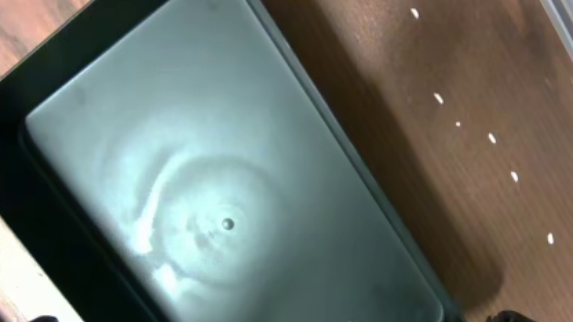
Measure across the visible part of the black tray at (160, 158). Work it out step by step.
Actual size ≈ 18.6 cm
Edges: (78, 312), (347, 140)
Size in the image = √((347 - 78)² + (312 - 140)²) = 319 px
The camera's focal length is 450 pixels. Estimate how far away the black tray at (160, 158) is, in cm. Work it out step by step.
Depth = focal length · actual size / size in the image = 450 · 18.6 / 319 = 26.2 cm
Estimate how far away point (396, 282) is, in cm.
26.9
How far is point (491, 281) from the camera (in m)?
0.264
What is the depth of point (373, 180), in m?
0.242
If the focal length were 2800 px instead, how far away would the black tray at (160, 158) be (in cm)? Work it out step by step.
Depth = focal length · actual size / size in the image = 2800 · 18.6 / 319 = 163.3 cm
